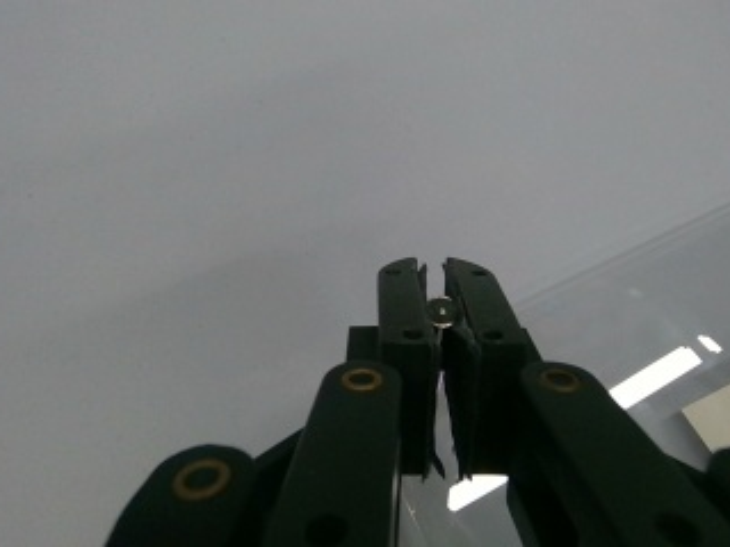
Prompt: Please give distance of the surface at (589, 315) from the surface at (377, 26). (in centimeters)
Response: About 14.2 cm.

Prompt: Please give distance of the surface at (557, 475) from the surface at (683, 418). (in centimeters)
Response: About 11.2 cm.

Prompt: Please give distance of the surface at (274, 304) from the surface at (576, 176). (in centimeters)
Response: About 11.6 cm.

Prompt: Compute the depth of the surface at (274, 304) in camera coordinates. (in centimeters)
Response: About 15.6 cm.

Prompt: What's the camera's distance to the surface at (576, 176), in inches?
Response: About 7.0 in.

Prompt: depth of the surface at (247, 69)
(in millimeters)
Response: About 192 mm.

